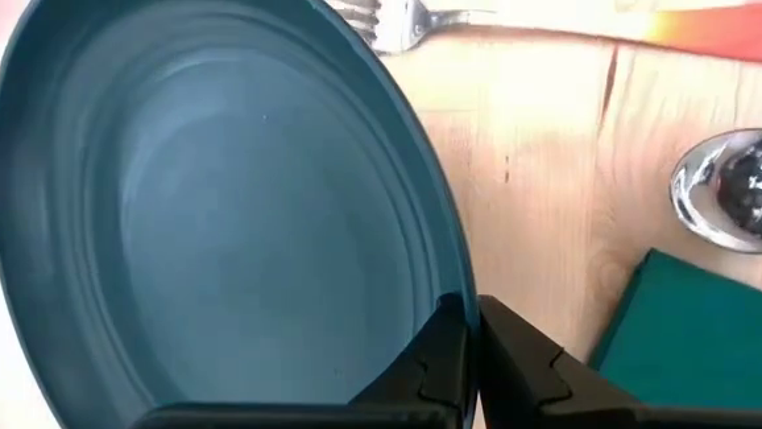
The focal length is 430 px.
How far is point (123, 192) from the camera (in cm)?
15.8
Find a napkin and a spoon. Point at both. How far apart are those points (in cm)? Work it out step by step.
Napkin: pixel (711, 346), depth ≈ 15.0 cm
Spoon: pixel (752, 176), depth ≈ 13.7 cm
Gap in the image plane ≈ 5.9 cm
Depth gap = 15.0 - 13.7 = 1.3 cm
Distance = √(gap in the image plane² + depth gap²) = √(5.9² + 1.3²) = 6.0 cm
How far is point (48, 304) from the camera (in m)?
0.16
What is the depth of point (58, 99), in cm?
14.7
